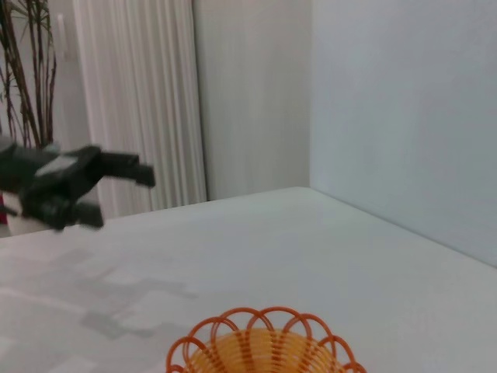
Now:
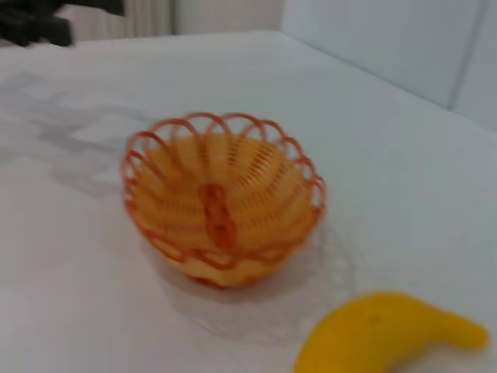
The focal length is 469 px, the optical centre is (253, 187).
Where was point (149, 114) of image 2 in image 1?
[187, 296]
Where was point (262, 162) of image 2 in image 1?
[309, 363]
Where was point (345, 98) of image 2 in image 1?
[384, 260]
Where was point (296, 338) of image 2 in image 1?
out of view
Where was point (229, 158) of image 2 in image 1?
[273, 357]
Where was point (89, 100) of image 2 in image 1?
[129, 284]
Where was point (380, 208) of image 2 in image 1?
out of view
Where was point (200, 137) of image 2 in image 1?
[241, 334]
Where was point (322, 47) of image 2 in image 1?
[353, 202]
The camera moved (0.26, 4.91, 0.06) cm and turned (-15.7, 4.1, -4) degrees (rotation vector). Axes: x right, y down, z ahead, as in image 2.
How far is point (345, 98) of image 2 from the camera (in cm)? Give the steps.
Match in image 1: (384, 260)
Lens distortion: small
Without the rotation = (384, 260) rotated by (15.7, -4.1, 4) degrees = (347, 138)
Parallax in y = 138 - 98 = 40 px
Pixels from centre = 138 - 187 = -49 px
Depth = (focal length * move down - pixels from centre * move ahead) / parallax = (469 * 4.91 - (-49) * 0.06) / 40 = (2302.79 - (-2.94)) / 40 = 2305.73 / 40 = 57.6 cm
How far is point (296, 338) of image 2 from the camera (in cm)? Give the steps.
Match in image 1: out of view, so can't triangulate
Depth ~ 25.3 cm
